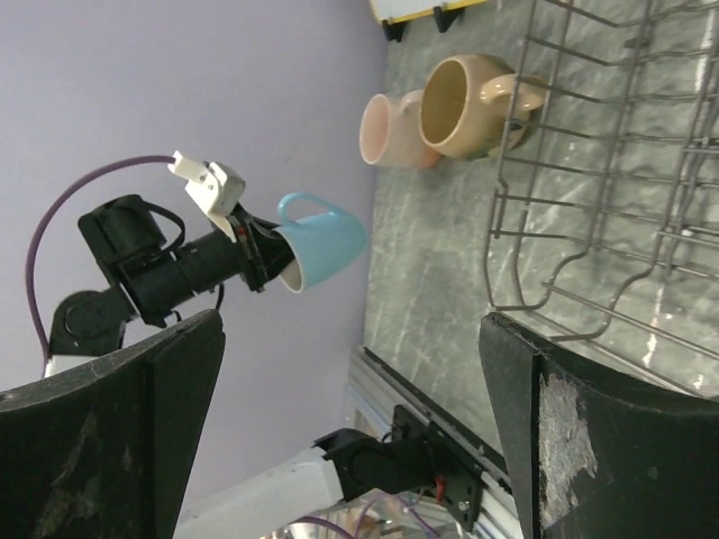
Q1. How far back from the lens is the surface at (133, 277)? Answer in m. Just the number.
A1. 0.440

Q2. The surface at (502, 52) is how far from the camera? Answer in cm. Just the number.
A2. 48.0

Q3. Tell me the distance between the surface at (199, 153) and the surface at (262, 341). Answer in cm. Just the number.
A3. 32.8

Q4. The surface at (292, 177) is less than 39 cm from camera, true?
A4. no

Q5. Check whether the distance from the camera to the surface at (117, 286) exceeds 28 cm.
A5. yes

